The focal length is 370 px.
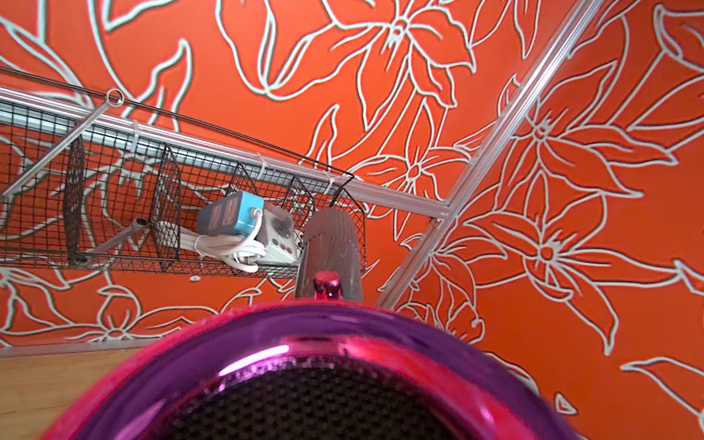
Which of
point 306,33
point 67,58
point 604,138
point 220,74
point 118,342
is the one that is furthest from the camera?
point 604,138

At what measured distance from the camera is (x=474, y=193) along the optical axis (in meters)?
0.89

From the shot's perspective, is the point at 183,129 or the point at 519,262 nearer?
the point at 183,129

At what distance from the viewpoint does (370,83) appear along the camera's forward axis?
609mm

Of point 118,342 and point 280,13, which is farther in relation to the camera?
point 118,342

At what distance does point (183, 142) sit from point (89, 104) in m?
0.11

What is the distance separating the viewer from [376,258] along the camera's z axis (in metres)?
0.86

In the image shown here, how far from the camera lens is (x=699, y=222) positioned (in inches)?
25.10

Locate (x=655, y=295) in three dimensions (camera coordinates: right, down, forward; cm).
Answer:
(48.0, 11.7, 66.0)

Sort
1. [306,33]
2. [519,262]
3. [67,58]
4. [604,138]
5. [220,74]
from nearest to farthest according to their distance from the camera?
[67,58]
[220,74]
[306,33]
[604,138]
[519,262]

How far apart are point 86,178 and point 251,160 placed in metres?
0.22

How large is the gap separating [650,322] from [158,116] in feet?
2.61

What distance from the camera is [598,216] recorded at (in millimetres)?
732

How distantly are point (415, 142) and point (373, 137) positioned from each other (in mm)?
107

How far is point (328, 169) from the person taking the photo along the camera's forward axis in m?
0.65

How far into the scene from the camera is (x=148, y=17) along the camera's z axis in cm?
38.8

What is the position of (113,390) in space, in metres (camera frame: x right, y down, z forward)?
(-0.042, 0.028, 0.059)

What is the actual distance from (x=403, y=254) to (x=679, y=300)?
471mm

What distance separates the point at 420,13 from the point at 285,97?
0.23m

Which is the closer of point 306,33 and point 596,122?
point 306,33

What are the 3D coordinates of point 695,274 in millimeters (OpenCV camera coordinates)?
(512, 80, 630)

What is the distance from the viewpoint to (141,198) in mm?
486

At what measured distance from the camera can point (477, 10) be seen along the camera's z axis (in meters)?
0.65
